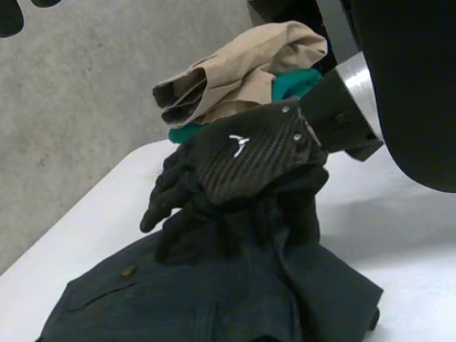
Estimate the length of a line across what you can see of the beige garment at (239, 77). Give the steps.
Actual size ~ 25.7 cm
Edge pixels: (166, 122), (314, 32)
Size in pixels = sqrt((314 - 166)**2 + (122 - 32)**2) = 173 px
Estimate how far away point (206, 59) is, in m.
0.574
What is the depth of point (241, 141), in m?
0.334
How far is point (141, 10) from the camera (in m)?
1.158
